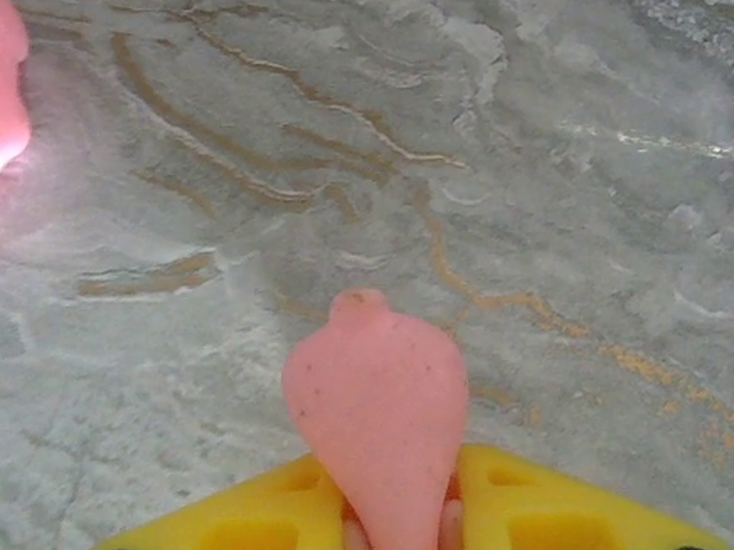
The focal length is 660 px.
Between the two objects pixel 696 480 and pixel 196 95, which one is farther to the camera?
pixel 196 95

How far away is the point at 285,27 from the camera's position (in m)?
0.126

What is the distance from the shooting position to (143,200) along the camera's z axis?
0.119 metres

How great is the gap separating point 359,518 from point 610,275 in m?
0.059

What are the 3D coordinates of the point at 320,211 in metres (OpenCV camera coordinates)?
(-0.008, -0.011, 0.117)

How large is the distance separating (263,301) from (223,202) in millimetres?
20

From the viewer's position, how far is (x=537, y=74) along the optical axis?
12.0 cm

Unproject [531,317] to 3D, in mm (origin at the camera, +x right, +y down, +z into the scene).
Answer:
(28, 7, 110)

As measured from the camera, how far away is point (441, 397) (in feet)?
0.289

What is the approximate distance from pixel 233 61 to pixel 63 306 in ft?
0.178

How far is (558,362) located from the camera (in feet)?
0.355

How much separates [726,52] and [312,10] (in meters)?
0.080

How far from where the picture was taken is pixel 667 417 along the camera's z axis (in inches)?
4.14

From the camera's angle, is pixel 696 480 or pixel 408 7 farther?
pixel 408 7

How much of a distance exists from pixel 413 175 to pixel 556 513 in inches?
2.52

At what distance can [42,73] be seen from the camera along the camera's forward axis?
12.7 centimetres

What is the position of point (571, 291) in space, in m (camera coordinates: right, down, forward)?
(0.035, 0.003, 0.111)

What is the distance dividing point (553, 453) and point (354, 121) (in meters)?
0.067

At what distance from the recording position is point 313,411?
8.9cm

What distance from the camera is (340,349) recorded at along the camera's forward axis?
0.298 ft
